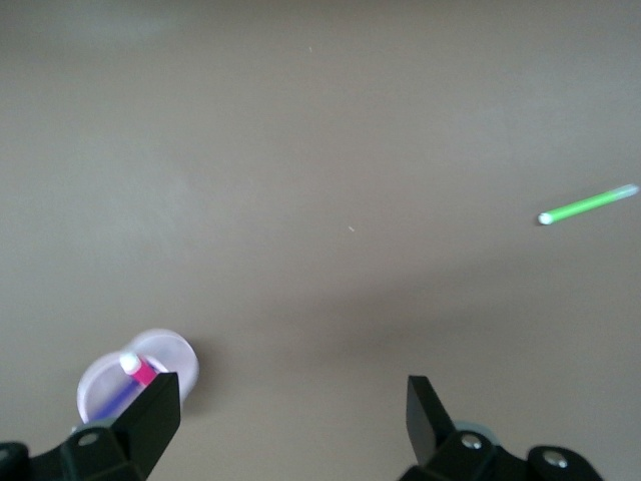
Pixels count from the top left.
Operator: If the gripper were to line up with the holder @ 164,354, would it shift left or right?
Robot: left
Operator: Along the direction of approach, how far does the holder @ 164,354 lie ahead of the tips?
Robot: approx. 26 centimeters
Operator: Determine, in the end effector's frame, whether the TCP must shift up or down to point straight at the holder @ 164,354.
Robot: down
